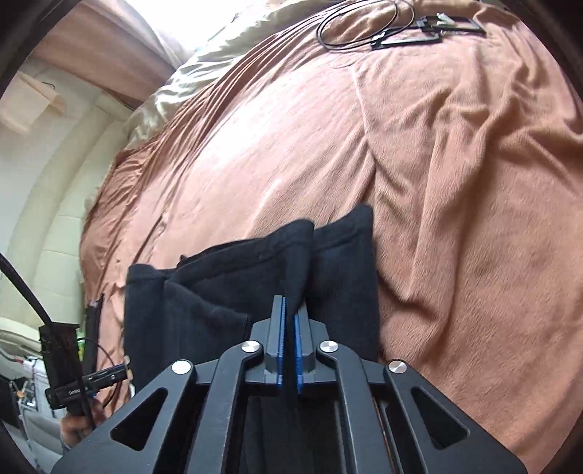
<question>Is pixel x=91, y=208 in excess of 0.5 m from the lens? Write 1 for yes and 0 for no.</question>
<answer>1</answer>
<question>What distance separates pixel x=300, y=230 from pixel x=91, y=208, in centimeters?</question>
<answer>112.1 cm</answer>
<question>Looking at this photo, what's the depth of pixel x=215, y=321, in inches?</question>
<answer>6.1 in</answer>
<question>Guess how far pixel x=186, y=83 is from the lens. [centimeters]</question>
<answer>70.8 cm</answer>
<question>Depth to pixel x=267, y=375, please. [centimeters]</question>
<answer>7.2 cm</answer>
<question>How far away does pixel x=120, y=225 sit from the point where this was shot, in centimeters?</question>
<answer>65.6 cm</answer>
